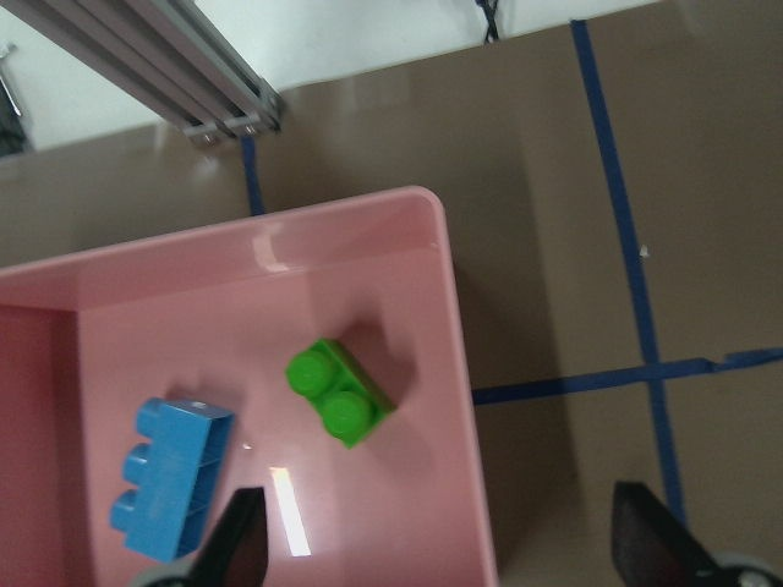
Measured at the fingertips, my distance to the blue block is 0.250 m.
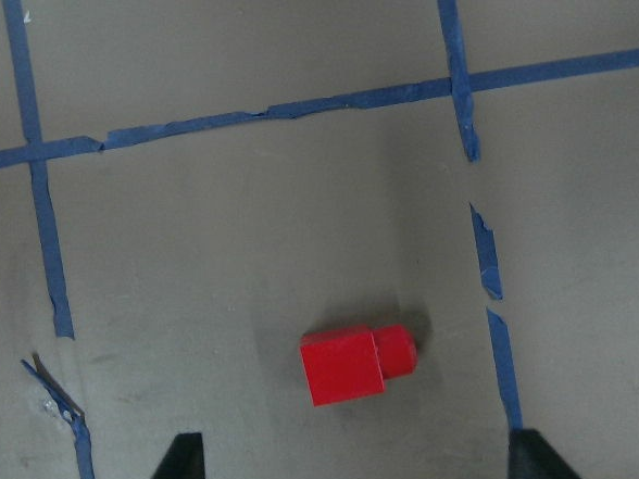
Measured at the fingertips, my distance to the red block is 0.085 m.
